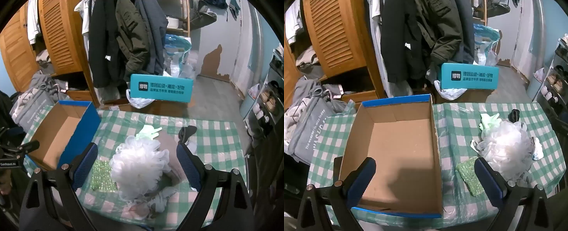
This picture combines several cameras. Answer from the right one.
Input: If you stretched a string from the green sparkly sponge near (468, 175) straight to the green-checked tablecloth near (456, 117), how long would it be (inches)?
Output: 8.0 inches.
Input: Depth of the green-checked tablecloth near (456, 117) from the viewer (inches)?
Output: 16.0 inches.
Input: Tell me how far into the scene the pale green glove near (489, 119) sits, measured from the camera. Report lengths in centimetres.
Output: 39.6 centimetres.
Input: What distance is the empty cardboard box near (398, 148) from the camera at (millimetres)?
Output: 356 millimetres.
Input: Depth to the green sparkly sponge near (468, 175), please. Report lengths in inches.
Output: 10.6 inches.
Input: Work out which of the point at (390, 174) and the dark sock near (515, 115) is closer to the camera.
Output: The point at (390, 174).
